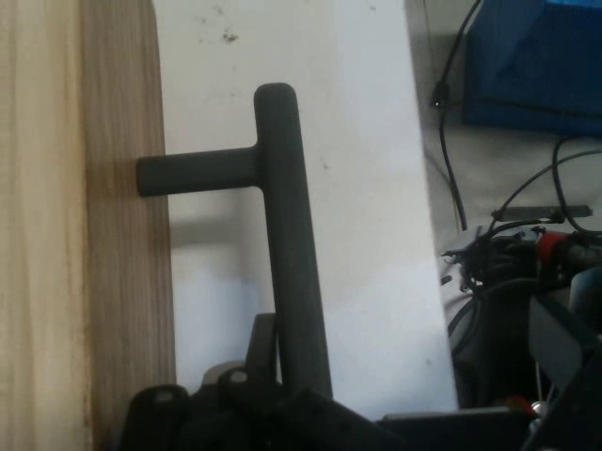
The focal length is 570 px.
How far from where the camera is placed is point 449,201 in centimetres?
103.8

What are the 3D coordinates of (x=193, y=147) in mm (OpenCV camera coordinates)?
(-51, -36, 267)

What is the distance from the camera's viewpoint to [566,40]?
0.843m

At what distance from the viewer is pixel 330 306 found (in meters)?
0.252

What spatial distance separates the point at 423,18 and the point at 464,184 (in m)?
0.352

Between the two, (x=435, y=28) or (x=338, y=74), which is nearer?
(x=338, y=74)

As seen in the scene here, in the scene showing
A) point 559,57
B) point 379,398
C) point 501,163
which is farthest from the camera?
point 501,163

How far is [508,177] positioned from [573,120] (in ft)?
0.491

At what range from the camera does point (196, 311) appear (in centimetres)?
25.0

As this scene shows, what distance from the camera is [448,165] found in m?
1.055

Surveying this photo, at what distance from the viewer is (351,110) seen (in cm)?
27.5

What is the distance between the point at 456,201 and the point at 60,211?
3.223 feet

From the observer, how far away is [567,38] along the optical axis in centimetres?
83.6

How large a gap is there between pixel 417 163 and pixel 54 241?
0.625ft

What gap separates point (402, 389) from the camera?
24.4 centimetres

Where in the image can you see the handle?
[288, 235]

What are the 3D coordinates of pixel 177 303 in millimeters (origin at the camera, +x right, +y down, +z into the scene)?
(-55, 35, 250)

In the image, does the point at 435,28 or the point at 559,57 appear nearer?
the point at 559,57
